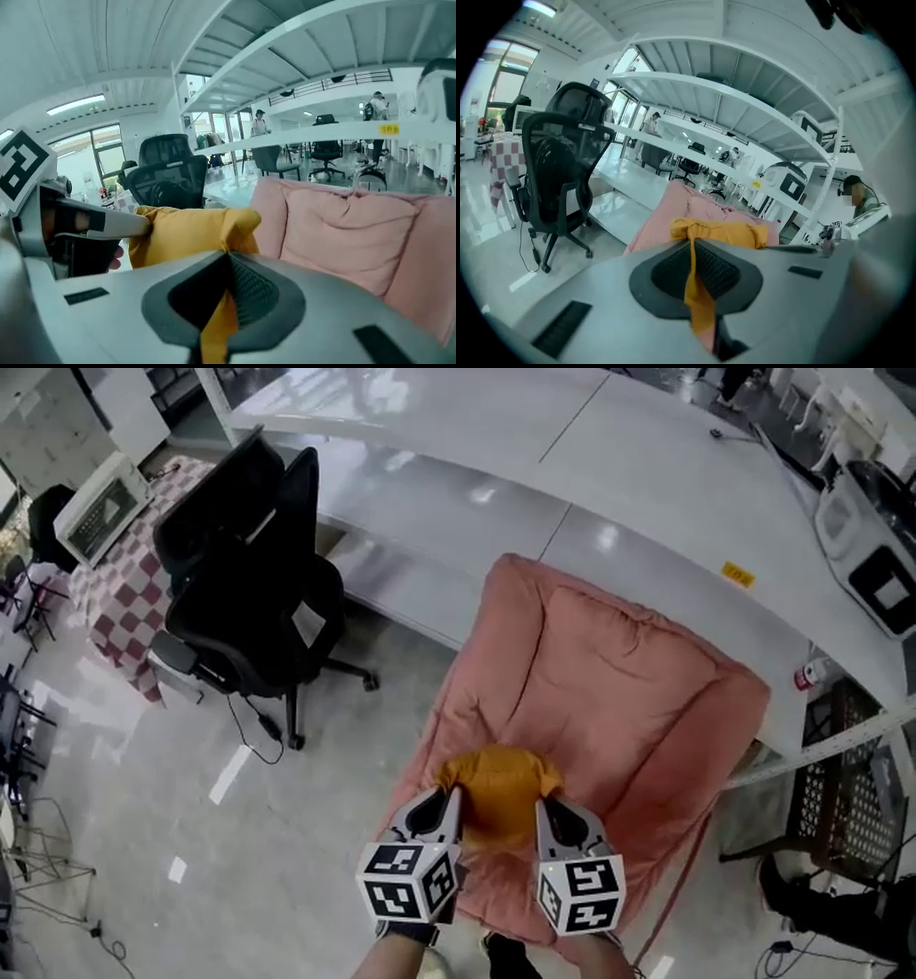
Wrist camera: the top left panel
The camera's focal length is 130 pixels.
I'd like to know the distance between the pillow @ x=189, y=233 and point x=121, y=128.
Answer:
4.541 m or so.
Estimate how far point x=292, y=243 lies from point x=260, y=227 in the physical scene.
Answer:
Somewhere around 0.120 m.
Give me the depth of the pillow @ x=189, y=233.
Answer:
The depth is 0.123 m.
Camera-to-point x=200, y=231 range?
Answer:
It's about 0.121 m away.
